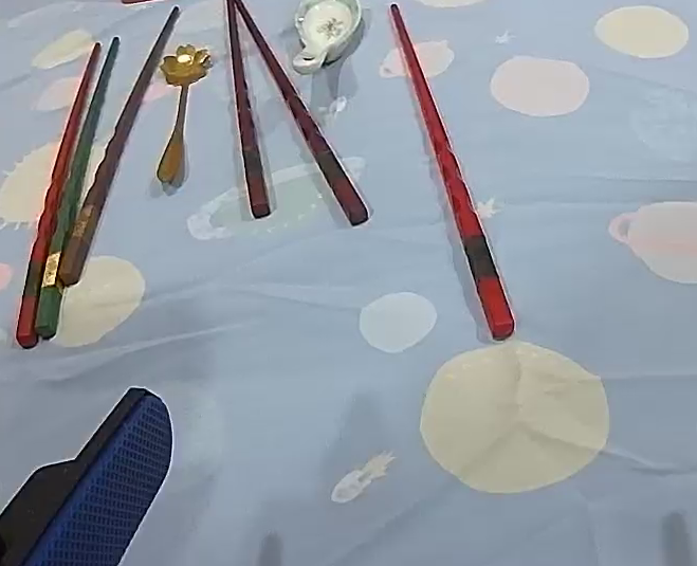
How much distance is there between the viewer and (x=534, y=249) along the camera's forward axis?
0.225 meters

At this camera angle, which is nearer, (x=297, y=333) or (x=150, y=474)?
(x=150, y=474)

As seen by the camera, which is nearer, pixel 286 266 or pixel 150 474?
pixel 150 474

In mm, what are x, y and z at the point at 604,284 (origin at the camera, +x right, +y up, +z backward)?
(85, -1, -209)

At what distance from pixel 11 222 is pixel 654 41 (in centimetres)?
33.7

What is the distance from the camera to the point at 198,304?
0.762 feet

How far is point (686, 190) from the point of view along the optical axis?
230 millimetres

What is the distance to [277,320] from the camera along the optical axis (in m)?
0.222

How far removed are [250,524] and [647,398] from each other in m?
0.120

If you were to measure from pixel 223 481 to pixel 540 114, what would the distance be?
200mm

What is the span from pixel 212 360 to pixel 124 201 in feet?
0.335

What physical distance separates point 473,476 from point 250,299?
0.329 feet

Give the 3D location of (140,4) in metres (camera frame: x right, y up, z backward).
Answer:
(-0.155, 0.193, -0.425)

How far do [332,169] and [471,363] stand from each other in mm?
106

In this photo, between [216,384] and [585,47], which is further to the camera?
[585,47]

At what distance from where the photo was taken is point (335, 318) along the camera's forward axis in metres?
0.219

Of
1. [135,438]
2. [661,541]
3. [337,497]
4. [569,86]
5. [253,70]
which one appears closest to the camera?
[135,438]

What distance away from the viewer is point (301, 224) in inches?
9.86

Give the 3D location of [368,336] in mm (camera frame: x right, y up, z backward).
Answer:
(6, -17, -212)

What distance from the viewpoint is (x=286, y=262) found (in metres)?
0.239

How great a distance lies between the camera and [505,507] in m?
0.166

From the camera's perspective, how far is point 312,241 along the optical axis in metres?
0.244

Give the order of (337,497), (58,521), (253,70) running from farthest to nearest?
(253,70) → (337,497) → (58,521)
